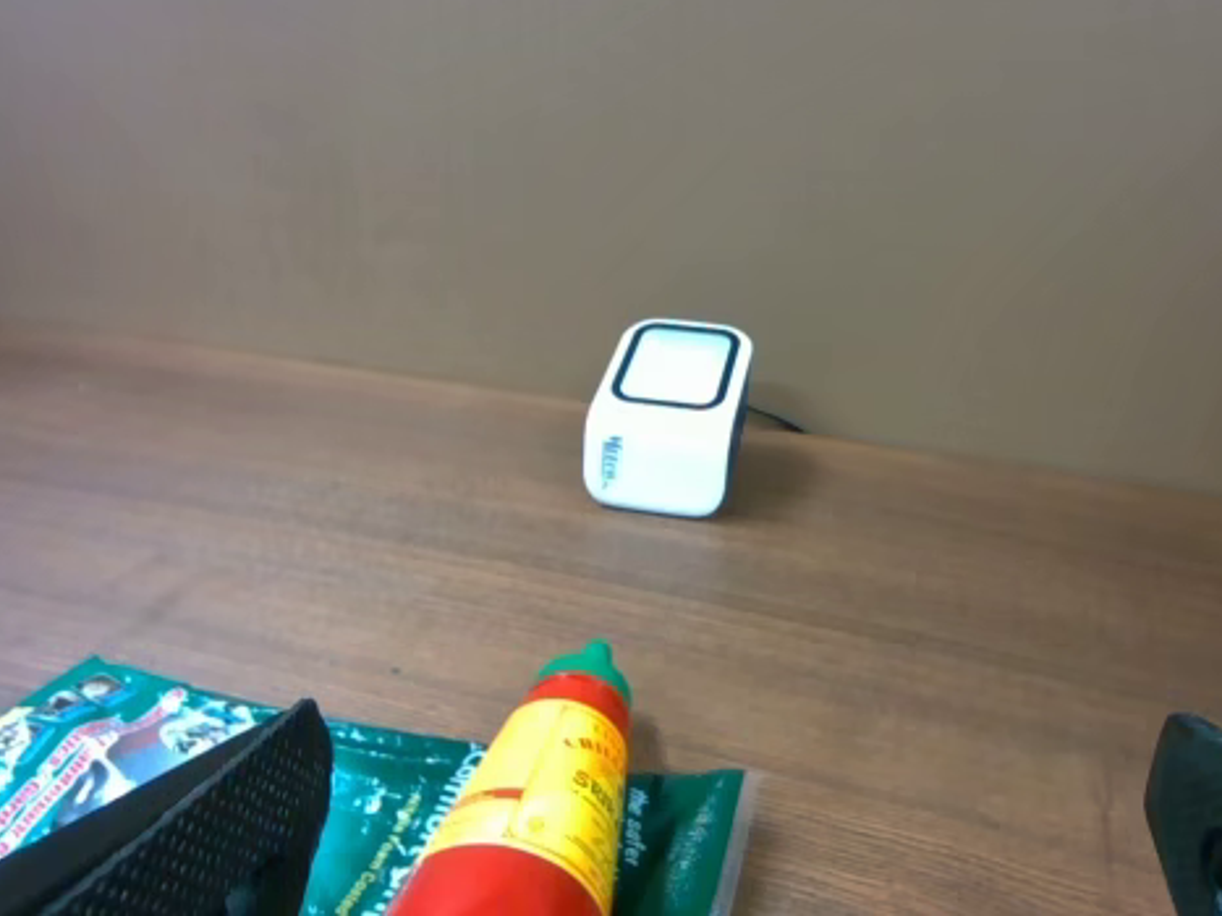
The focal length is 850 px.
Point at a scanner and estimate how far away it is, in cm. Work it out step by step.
Position in the image: (671, 422)
Opposite edges: (589, 407), (742, 426)
Size in the image = sqrt((742 - 589)**2 + (426 - 407)**2) = 154 px
Physical size ~ 9.4 cm
Distance from the camera = focal length * physical size / size in the image = 850 * 9.4 / 154 = 51.9 cm
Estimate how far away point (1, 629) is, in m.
0.395
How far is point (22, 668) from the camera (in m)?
0.371
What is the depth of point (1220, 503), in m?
0.582
